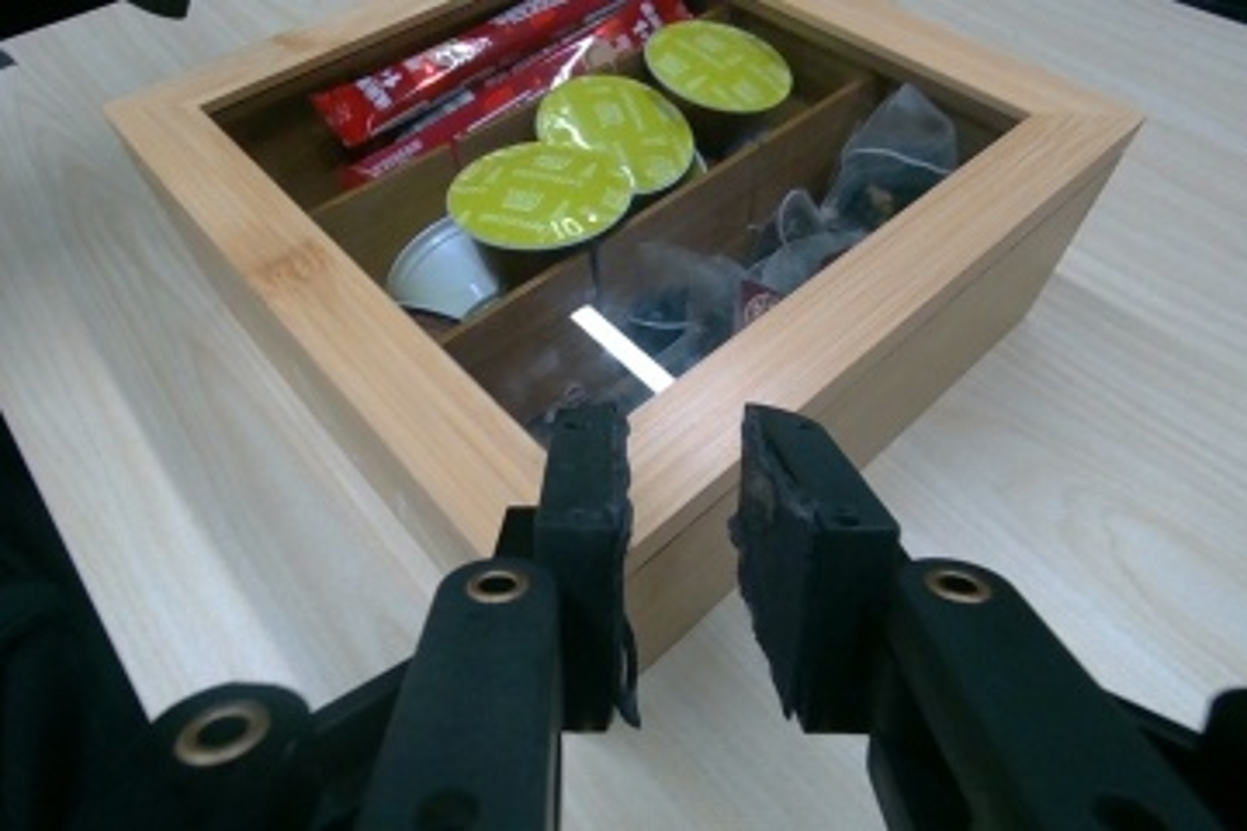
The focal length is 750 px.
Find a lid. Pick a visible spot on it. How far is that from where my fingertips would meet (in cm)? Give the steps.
Where the fingertips would meet: pixel (674, 473), depth ≈ 11.2 cm
Lid: pixel (711, 60), depth ≈ 26.5 cm
Ahead = object depth - fingertip depth = 26.5 - 11.2 = 15.3 cm
Right of the fingertips ≈ 2.6 cm
Down from the fingertips ≈ -13.5 cm
Straight-line distance = sqrt(ahead^2 + right^2 + down^2) = sqrt(15.3^2 + 2.6^2 + (-13.5)^2) = 20.6 cm
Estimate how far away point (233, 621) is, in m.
0.229
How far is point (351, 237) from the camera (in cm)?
23.7
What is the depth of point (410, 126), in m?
0.255
